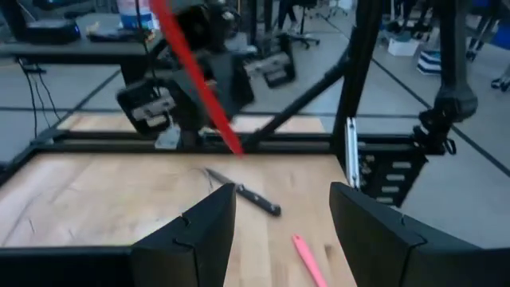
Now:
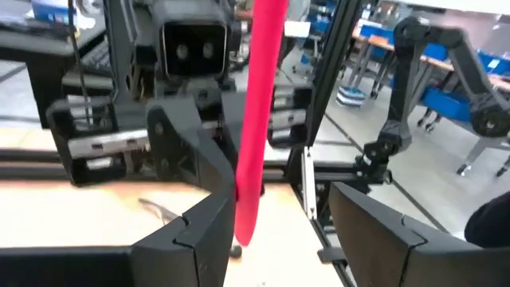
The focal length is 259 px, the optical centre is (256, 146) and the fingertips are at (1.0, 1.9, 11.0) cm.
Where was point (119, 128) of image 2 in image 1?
[158, 97]
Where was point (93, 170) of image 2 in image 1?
[152, 127]
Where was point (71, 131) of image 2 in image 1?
[130, 105]
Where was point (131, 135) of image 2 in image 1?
[165, 100]
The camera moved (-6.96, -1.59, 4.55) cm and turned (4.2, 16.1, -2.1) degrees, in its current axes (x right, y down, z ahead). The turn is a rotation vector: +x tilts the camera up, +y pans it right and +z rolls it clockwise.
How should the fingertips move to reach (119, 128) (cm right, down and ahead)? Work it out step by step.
In image 1: (158, 97)
Lens distortion: small
With the camera's turn undone = (158, 97) rotated by (-4.2, -16.1, 2.1) degrees = (66, 105)
Parallax in x = 66 - 119 = -53 px
Pixels from centre = 66 - 256 = -190 px
Depth = (focal length * move right - pixels from centre * move ahead) / parallax = (259 * (-6.96) - (-190) * 4.55) / (-53) = (-1802.64 - (-864.5)) / (-53) = -938.14 / (-53) = 17.7 cm
Right of the camera = (x - centre x) * depth / focal length = (119 - 256) * 17.7 / 259 = -9.4 cm
Down from the camera = (y - centre y) * depth / focal length = (128 - 146) * 17.7 / 259 = -1.2 cm
From the fingertips = (right, down, depth) - fingertips = (-9.4, -1.2, 17.7) - (1.0, 1.9, 11.0) = (-10.4, -3.1, 6.7) cm
Between the fingers? no
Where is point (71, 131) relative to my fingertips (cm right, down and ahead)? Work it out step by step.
In image 1: (130, 105)
Lens distortion: small
With the camera's turn undone = (130, 105) rotated by (-4.2, -16.1, 2.1) degrees = (26, 111)
Parallax in x = 26 - 71 = -45 px
Pixels from centre = 26 - 256 = -230 px
Depth = (focal length * move right - pixels from centre * move ahead) / parallax = (259 * (-6.96) - (-230) * 4.55) / (-45) = (-1802.64 - (-1046.5)) / (-45) = -756.14 / (-45) = 16.8 cm
Right of the camera: about -12.2 cm
Down from the camera: about -0.9 cm
From the fingertips = (right, down, depth) - fingertips = (-12.2, -0.9, 16.8) - (1.0, 1.9, 11.0) = (-13.2, -2.8, 5.8) cm
Between the fingers? no
